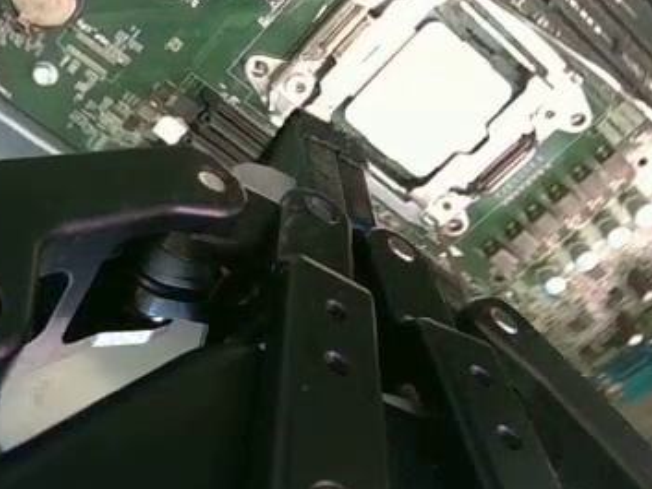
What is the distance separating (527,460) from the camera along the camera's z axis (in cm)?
8.7

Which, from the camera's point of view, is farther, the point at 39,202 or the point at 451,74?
the point at 451,74

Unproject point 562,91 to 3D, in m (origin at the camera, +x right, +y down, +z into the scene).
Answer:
(0.079, -0.052, 0.249)

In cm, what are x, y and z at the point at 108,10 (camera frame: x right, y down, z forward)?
(-6.9, -7.4, 22.2)

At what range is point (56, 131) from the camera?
244 mm

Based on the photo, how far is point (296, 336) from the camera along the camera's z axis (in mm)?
87

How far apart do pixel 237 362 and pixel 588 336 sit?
10.16 inches

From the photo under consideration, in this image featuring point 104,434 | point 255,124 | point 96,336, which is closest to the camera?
point 104,434

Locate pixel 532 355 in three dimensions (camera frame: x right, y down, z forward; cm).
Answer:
(3.2, 1.7, 12.0)

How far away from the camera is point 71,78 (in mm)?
234

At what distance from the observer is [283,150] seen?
15.8 centimetres

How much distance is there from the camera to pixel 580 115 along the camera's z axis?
25.7cm

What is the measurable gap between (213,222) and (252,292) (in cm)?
1.4

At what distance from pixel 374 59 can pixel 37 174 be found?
0.518 feet

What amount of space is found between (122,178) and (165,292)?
0.78 inches

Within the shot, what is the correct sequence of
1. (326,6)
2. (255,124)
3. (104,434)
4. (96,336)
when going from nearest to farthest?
1. (104,434)
2. (96,336)
3. (326,6)
4. (255,124)

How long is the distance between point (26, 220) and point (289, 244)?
4.1 centimetres

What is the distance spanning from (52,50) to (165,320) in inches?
5.93

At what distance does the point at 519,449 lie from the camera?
0.292ft

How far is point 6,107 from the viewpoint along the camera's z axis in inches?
9.30

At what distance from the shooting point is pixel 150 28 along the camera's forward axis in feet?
0.743

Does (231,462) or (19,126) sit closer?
(231,462)
